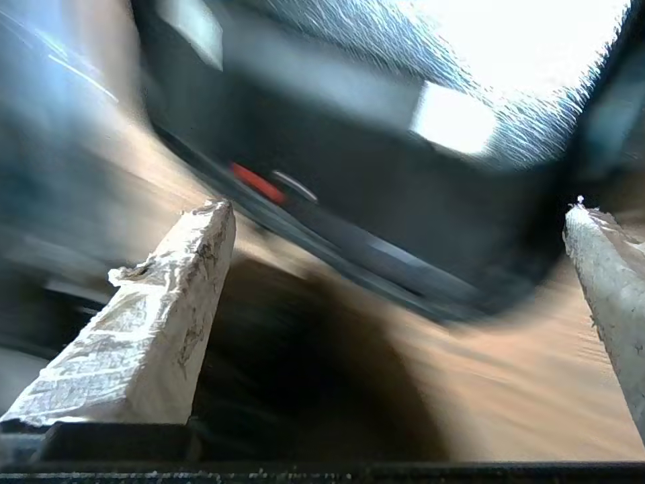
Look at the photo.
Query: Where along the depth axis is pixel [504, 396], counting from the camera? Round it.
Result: about 45 centimeters
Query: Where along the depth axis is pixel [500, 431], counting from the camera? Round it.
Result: about 48 centimeters
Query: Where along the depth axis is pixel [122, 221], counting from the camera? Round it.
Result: about 70 centimeters
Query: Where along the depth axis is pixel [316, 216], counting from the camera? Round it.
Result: about 29 centimeters
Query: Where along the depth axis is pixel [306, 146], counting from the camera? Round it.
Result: about 28 centimeters
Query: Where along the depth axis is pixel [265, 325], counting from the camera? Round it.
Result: about 51 centimeters
